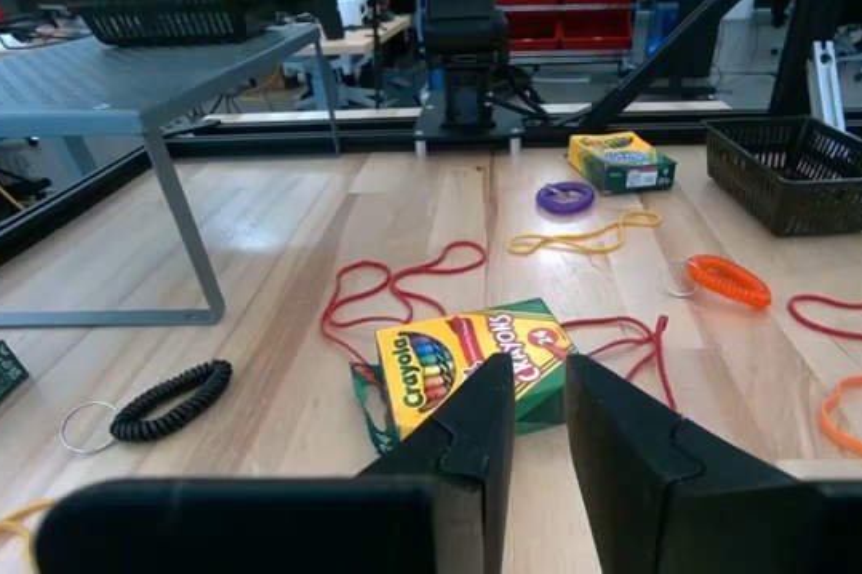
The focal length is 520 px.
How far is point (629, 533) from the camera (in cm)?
7.0
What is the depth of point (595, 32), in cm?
345.8
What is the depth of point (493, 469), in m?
0.067
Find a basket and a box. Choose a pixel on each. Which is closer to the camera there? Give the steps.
Basket: pixel (789, 151), depth ≈ 52.6 cm
Box: pixel (619, 163), depth ≈ 47.6 cm
Compare the depths: 47.6 < 52.6
Answer: box
